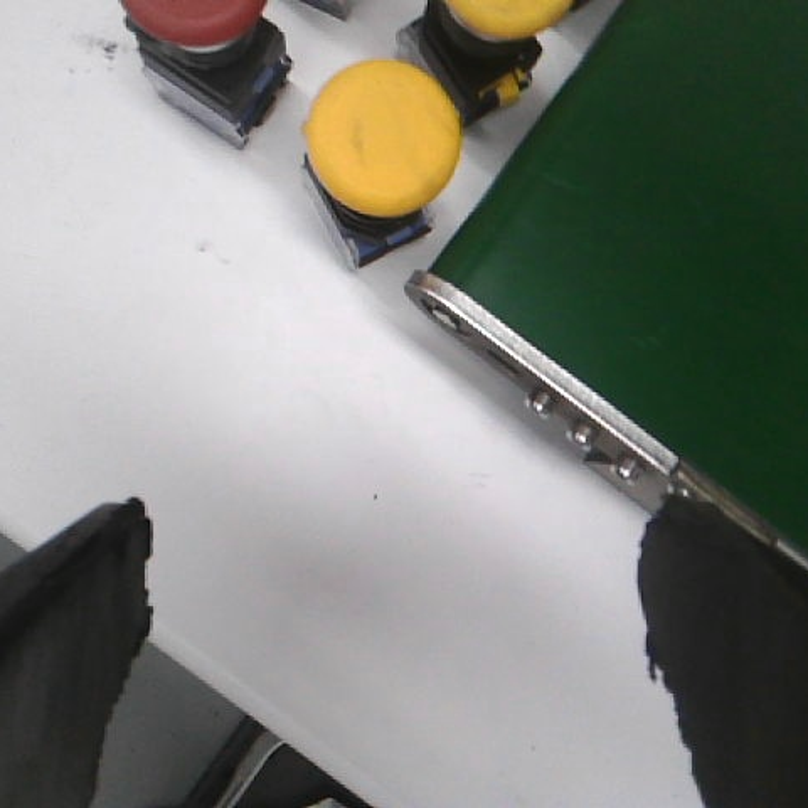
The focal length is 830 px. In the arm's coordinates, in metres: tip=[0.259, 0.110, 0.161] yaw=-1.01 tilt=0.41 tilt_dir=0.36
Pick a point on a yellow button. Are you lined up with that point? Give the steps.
Yellow button: pixel (384, 122)
Going straight down, the gripper lands at: (344, 491)
Gap right in the picture ≈ 0.003 m
Gap up in the picture ≈ 0.096 m
Picture right, in the arm's axes = (cos(yaw), sin(yaw)) = (cos(-1.01), sin(-1.01)) = (0.532, -0.847)
Picture up, in the arm's axes = (-sin(yaw), cos(yaw)) = (0.847, 0.532)
Move = gap right × picture right + gap up × picture up = 0.003 × (0.532, -0.847) + 0.096 × (0.847, 0.532) = (0.083, 0.049) m
Goal = tip + move = (0.259, 0.110) + (0.083, 0.049) = (0.342, 0.159) m
Distance to move = √(0.083² + 0.049²) = 0.096 m
Lined up (within 0.02 m)? 0.096 ≥ 0.02, so no
